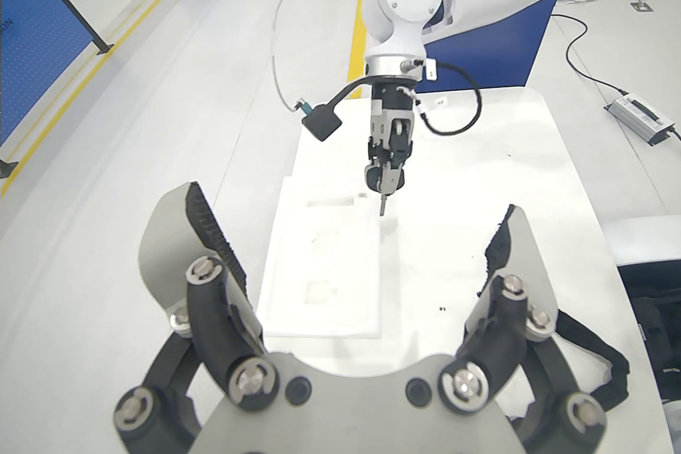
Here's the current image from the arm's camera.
For a two-finger grasp, how wide is the foam tray located at (331, 255)? Give it in cm. Digits only.
19.8

How long is the foam tray located at (331, 255) at its longest point? Give it in cm. Digits only.
27.9

Which one is less deep in the scene, the foam tray located at (331, 255) or the blue cabinet located at (489, 48)?
foam tray

